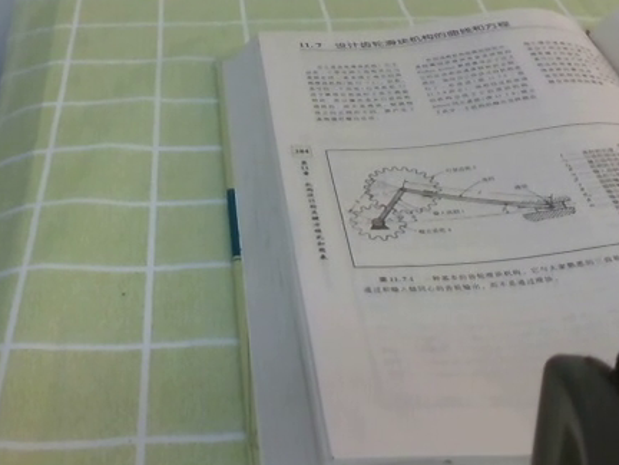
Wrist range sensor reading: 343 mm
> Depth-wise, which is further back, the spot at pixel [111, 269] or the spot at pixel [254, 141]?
spot at pixel [254, 141]
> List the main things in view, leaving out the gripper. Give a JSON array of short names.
["book", "checked cloth"]
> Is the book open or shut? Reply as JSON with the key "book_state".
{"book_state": "open"}
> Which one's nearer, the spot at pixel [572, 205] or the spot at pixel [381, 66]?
spot at pixel [572, 205]
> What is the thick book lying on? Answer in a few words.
a green and white checked cloth
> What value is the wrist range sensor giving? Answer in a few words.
343 mm
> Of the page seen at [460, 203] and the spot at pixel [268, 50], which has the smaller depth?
page seen at [460, 203]
